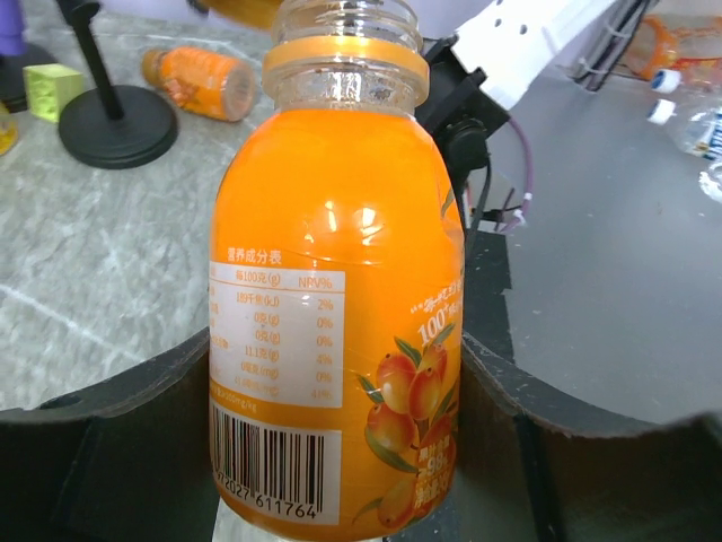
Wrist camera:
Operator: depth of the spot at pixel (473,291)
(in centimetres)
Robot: 42.1 centimetres.
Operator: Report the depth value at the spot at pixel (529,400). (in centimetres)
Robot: 8.0 centimetres.
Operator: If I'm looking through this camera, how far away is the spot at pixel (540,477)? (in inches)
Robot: 2.4 inches.
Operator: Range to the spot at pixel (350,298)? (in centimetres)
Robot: 8.2 centimetres.
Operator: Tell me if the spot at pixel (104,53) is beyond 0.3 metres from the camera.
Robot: Yes.
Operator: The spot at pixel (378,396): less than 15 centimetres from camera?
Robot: Yes.
